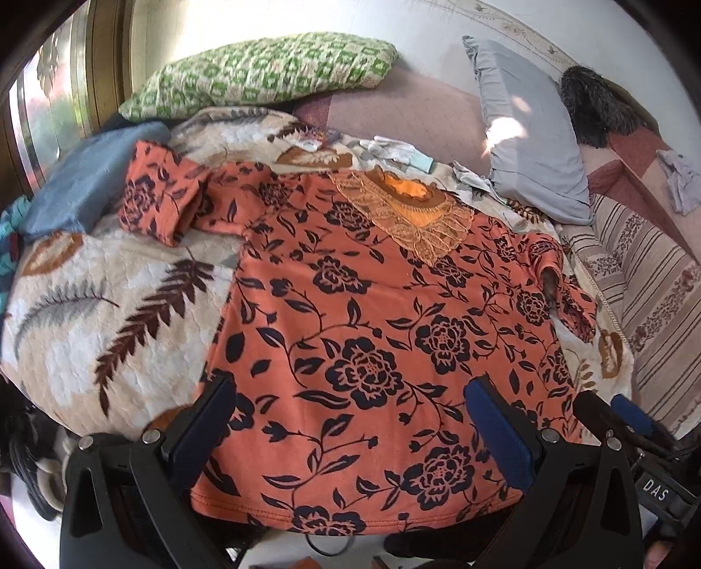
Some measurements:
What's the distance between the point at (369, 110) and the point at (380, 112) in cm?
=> 2.8
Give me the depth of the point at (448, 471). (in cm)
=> 21.7
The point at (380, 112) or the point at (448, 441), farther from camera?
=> point at (380, 112)
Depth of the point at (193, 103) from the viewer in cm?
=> 42.9
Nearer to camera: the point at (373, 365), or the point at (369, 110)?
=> point at (373, 365)
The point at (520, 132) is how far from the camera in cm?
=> 45.4
